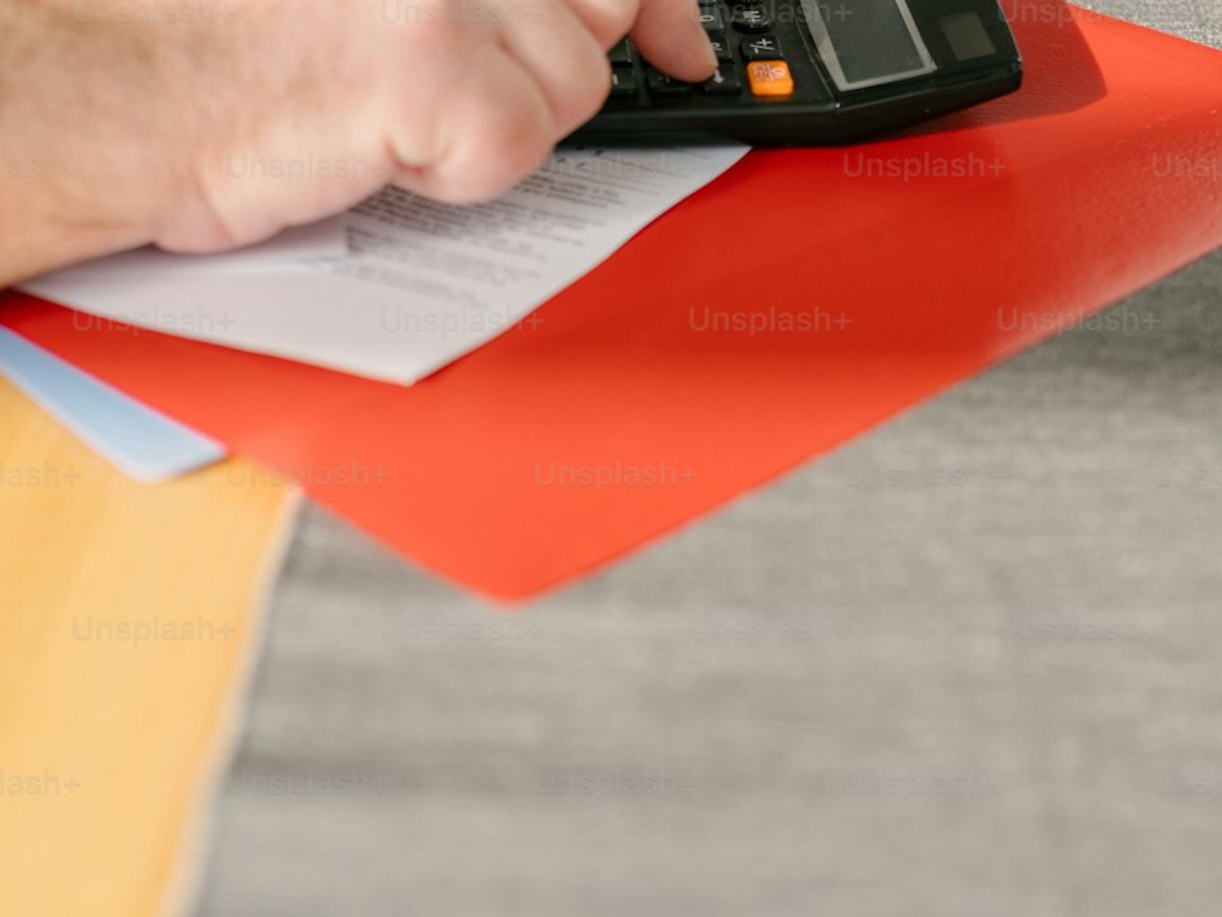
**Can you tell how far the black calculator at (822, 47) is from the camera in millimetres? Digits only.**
720

